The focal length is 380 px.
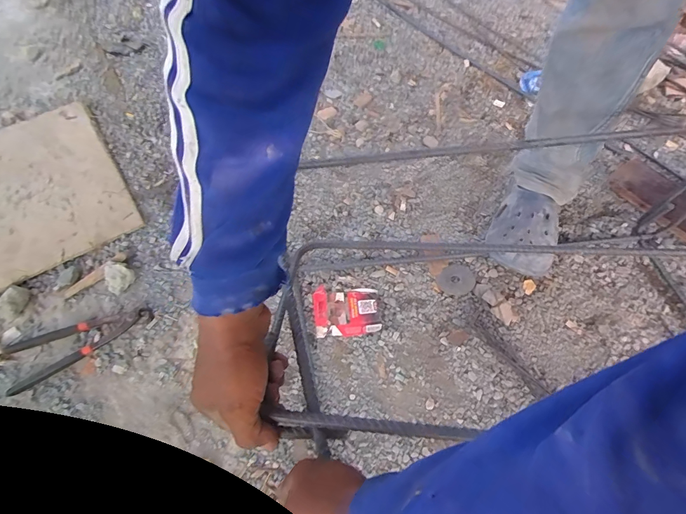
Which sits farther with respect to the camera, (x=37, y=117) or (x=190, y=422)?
(x=37, y=117)

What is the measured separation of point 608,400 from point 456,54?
3.518 feet

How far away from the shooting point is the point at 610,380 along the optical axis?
13.7 centimetres

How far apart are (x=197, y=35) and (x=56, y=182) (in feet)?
2.310

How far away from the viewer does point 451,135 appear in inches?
33.82

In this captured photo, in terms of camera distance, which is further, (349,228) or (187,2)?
(349,228)

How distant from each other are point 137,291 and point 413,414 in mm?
498

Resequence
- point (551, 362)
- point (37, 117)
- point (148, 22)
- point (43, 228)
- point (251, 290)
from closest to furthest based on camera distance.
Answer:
point (251, 290) → point (551, 362) → point (43, 228) → point (37, 117) → point (148, 22)

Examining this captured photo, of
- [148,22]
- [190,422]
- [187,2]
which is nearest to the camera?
[187,2]

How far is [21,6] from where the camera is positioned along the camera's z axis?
3.498 ft

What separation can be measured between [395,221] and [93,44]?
3.080ft

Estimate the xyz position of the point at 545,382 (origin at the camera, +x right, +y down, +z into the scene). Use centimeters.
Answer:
(31.9, 19.9, 59.3)

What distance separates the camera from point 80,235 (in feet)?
2.209

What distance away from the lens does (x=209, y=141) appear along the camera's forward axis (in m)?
0.236

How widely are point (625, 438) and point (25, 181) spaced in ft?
3.088

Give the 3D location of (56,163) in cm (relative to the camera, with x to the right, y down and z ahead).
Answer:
(-56.1, -18.3, 74.9)

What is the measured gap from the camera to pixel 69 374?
577 mm

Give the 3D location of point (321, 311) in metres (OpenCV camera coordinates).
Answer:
(-0.035, 0.092, 0.638)

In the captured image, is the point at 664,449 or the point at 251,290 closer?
the point at 664,449

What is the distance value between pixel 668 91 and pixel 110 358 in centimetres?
131.0

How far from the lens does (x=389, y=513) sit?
18.4cm

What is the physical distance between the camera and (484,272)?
68.3cm

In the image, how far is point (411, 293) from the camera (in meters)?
0.669
